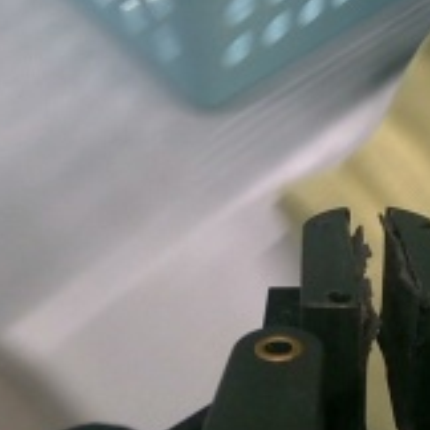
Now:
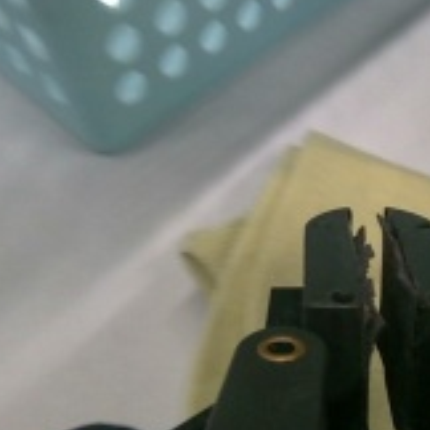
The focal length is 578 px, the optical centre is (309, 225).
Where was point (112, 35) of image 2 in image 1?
[234, 0]
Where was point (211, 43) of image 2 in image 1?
[310, 15]
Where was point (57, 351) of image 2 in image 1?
[160, 285]
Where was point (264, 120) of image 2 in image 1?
[349, 93]
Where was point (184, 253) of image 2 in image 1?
[276, 204]
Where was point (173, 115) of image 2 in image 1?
[266, 82]
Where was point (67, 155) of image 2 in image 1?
[168, 110]
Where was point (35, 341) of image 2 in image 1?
[141, 274]
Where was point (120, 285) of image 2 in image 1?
[217, 231]
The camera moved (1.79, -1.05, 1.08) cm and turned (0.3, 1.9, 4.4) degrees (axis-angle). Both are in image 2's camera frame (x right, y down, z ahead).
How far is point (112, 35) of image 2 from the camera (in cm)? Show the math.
Same point in image 1: (234, 0)
Lens distortion: small
With the camera's turn undone = (234, 0) rotated by (-0.3, -1.9, -4.4) degrees = (198, 9)
Shift in x = 198 - 112 = 86 px
Pixels from centre = 198 - 309 = -111 px
Depth = (focal length * move right - pixels from centre * move ahead) / shift = (578 * 1.79 - (-111) * 1.08) / 86 = (1034.62 - (-119.88)) / 86 = 1154.5 / 86 = 13.4 cm
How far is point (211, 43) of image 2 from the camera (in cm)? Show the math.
Same point in image 1: (310, 15)
Lens distortion: small
With the camera's turn undone = (310, 15) rotated by (-0.3, -1.9, -4.4) degrees = (275, 19)
Shift in x = 275 - 211 = 64 px
Pixels from centre = 275 - 309 = -34 px
Depth = (focal length * move right - pixels from centre * move ahead) / shift = (578 * 1.79 - (-34) * 1.08) / 64 = (1034.62 - (-36.72)) / 64 = 1071.34 / 64 = 16.7 cm
